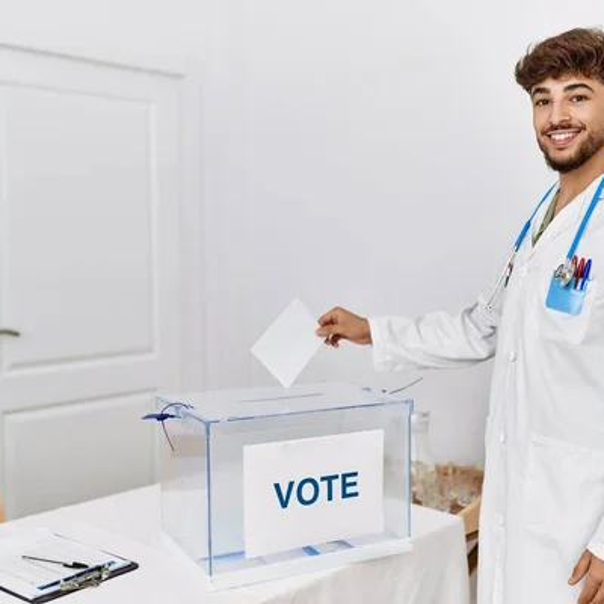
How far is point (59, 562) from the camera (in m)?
1.437
